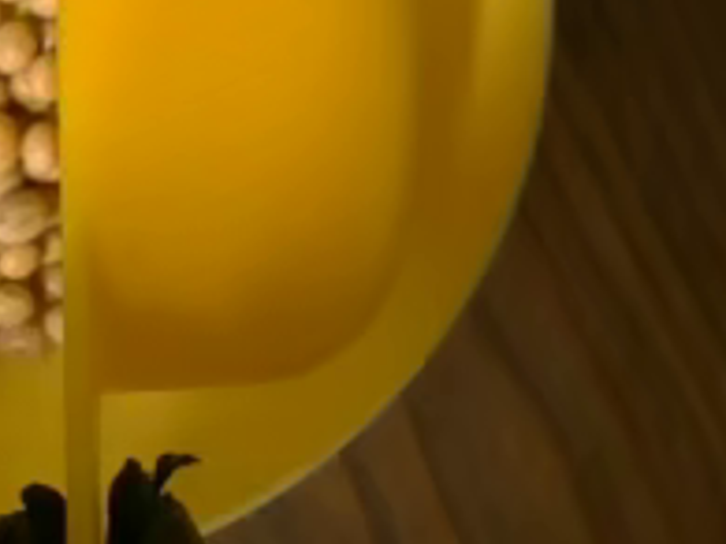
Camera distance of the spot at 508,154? about 14.1 cm
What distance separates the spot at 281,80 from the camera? about 9.5 cm
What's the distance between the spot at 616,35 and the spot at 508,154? about 10.3 cm
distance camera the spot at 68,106 about 8.9 cm
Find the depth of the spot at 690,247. about 25.6 cm
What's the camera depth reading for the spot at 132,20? about 9.0 cm
